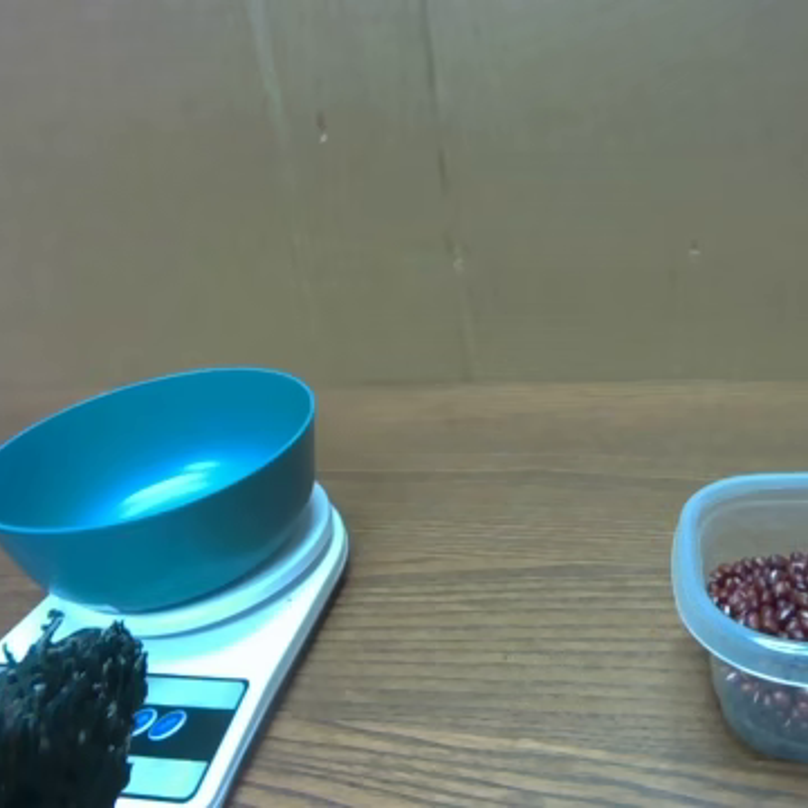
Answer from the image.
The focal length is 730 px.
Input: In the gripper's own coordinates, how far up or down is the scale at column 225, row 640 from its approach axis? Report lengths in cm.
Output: down: 18
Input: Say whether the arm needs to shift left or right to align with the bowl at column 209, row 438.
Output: left
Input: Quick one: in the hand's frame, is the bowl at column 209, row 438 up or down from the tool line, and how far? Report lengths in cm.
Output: down: 14
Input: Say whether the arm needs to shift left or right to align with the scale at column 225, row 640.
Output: left
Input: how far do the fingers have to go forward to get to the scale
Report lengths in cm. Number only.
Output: 19
